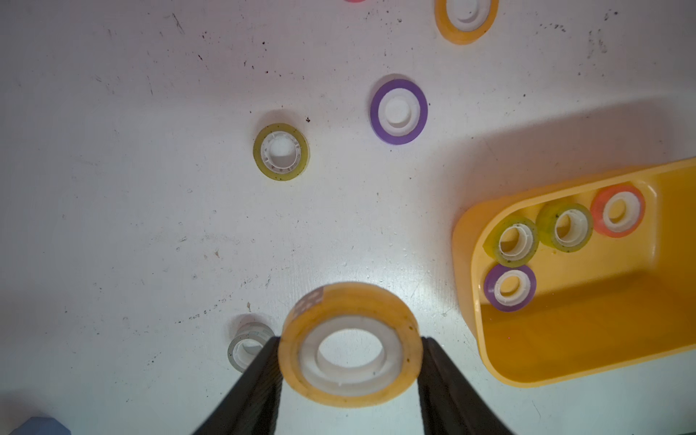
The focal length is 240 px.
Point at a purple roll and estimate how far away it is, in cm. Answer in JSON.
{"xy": [400, 104], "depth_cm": 22.8}
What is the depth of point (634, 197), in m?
0.252
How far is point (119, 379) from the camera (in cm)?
27.5
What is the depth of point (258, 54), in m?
0.220
